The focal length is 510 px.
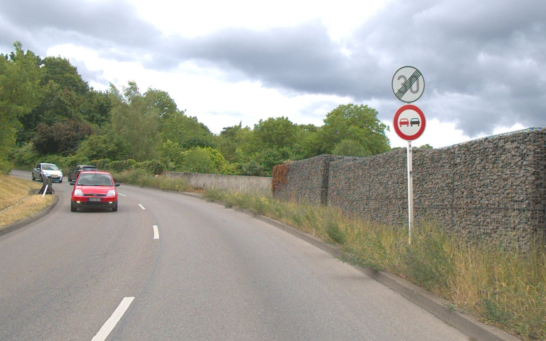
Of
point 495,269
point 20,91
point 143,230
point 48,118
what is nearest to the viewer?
point 495,269

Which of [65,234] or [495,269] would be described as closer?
[495,269]

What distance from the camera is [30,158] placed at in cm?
6252

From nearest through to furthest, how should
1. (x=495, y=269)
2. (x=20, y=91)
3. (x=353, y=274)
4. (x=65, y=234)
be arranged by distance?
1. (x=495, y=269)
2. (x=353, y=274)
3. (x=65, y=234)
4. (x=20, y=91)

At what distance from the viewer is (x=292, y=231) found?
1354 centimetres

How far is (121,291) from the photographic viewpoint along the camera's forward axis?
679cm

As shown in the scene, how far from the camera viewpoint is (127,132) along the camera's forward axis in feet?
192

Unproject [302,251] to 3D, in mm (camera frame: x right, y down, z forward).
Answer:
(584, 1562, 10212)

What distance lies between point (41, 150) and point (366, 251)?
198 ft

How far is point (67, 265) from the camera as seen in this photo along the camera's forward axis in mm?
8631

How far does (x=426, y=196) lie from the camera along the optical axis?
954 centimetres

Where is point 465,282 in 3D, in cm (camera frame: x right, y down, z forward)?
(217, 121, 577)

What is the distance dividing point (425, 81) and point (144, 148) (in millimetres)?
53729

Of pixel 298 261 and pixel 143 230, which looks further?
pixel 143 230

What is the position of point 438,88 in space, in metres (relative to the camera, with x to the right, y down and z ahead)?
(2.74, -1.30, 8.50)

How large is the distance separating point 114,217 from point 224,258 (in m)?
9.17

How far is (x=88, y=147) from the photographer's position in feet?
191

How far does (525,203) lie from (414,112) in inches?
94.4

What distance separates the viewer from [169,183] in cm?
3552

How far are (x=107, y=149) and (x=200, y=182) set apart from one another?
27.3 meters

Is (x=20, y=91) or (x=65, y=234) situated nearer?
(x=65, y=234)

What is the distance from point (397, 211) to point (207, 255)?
13.7 feet

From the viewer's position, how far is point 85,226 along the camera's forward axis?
14.7 meters
